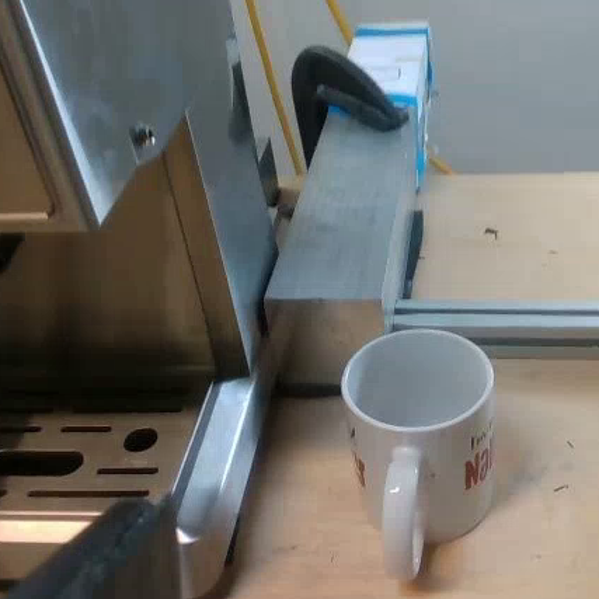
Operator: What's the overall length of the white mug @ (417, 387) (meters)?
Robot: It measures roughly 0.119m.
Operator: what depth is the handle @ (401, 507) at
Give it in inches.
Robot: It's 16.1in away.
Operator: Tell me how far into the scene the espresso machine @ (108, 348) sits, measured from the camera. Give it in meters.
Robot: Somewhere near 0.525m.
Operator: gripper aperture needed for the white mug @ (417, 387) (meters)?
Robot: I'd say 0.075m.
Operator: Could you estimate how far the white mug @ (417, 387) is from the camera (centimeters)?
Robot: The white mug @ (417, 387) sits about 50.3cm away.
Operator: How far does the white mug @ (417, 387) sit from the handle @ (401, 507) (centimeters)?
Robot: approx 10.7cm
